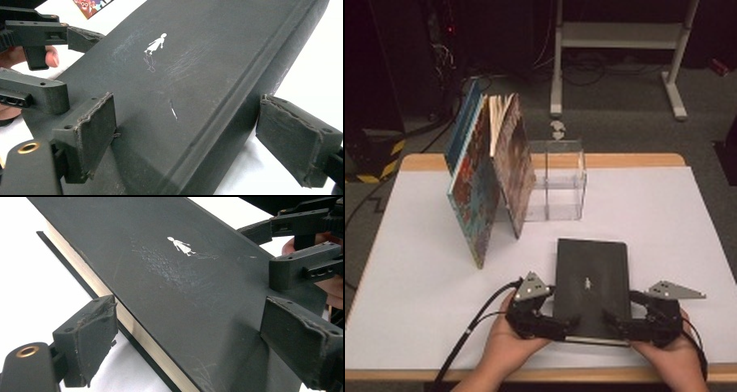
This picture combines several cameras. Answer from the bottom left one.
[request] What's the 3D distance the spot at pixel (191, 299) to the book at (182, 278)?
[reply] 2.1cm.
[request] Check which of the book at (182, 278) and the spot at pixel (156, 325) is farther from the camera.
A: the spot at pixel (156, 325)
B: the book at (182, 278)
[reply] B
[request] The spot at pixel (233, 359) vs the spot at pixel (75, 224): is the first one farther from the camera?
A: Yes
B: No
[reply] B
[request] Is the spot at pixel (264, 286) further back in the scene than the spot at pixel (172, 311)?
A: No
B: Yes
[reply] B
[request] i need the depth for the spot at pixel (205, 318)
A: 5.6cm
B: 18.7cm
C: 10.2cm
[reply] C
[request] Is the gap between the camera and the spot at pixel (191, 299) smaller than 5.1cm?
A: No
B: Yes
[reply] A
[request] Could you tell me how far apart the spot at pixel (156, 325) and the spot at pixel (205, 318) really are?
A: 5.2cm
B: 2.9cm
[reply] B
